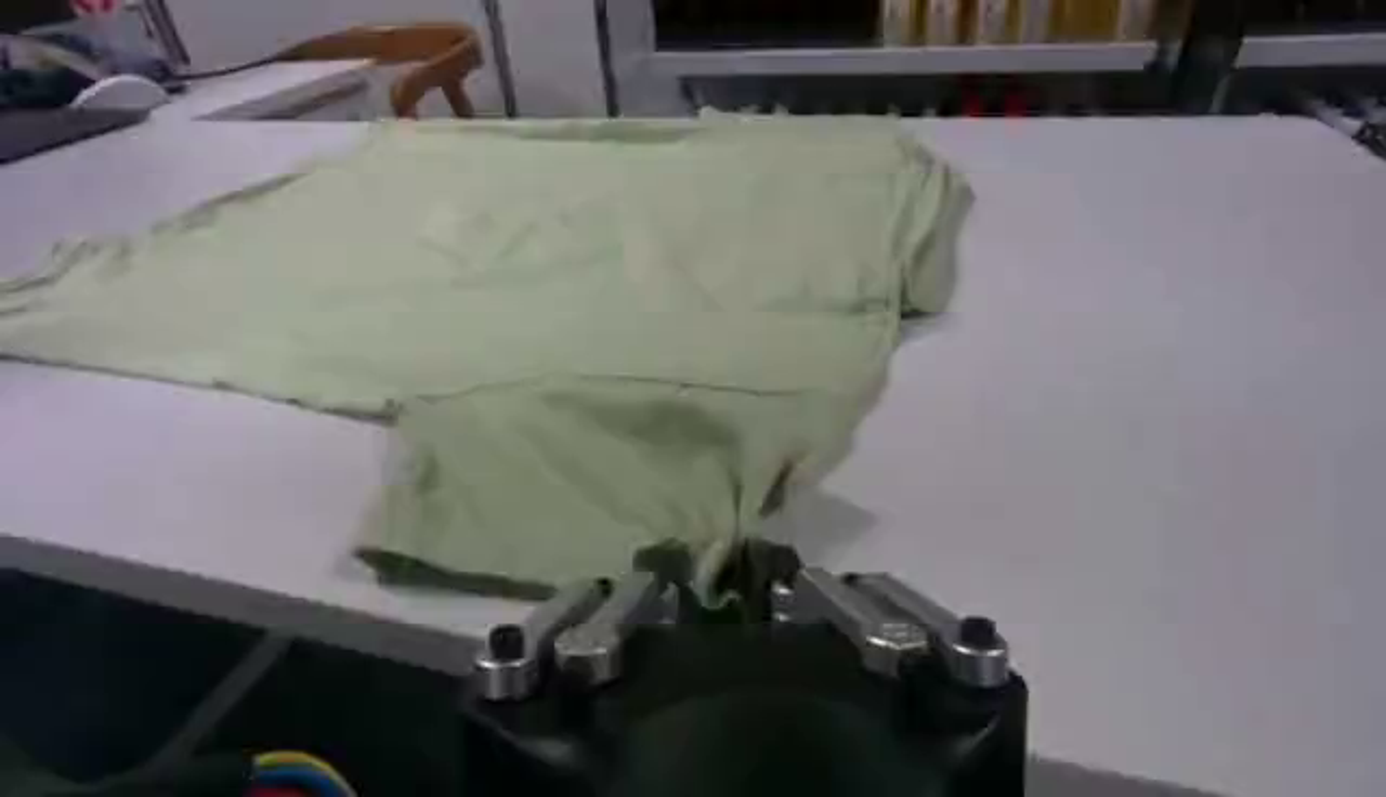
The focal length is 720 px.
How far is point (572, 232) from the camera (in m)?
0.477
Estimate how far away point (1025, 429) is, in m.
0.280
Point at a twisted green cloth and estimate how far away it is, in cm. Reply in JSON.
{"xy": [603, 297], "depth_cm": 39.8}
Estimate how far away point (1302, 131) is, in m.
0.545
